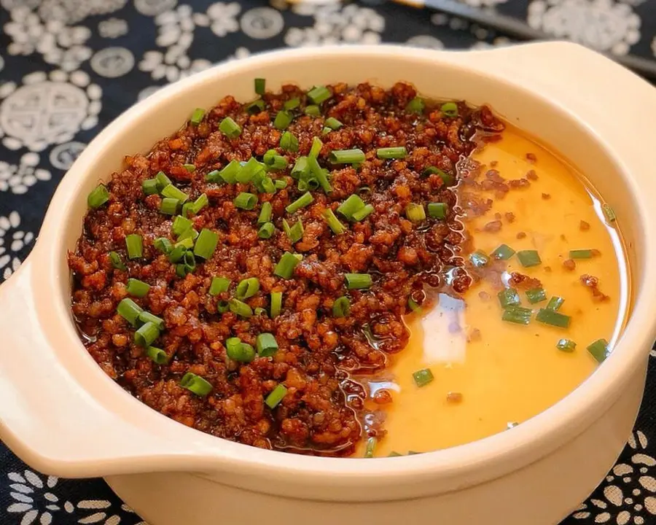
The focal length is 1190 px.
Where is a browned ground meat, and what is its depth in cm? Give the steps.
Location: (313, 281)
Edge pixels: (121, 383), (491, 115)
Size in the image = √((491 − 121)² + (383 − 115)²) = 457 px
Actual size ≈ 13.1 cm
Distance = focal length × actual size ÷ size in the image = 1190 × 13.1 ÷ 457 = 34.1 cm
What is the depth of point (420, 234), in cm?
36.0
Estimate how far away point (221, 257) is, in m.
0.343
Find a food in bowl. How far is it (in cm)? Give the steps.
Location: (348, 272)
Edge pixels: (68, 263), (624, 276)
Size in the image = √((624 − 68)² + (276 − 263)²) = 556 px
Actual size ≈ 16.1 cm
Distance = focal length × actual size ÷ size in the image = 1190 × 16.1 ÷ 556 = 34.5 cm
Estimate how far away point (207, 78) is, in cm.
38.2
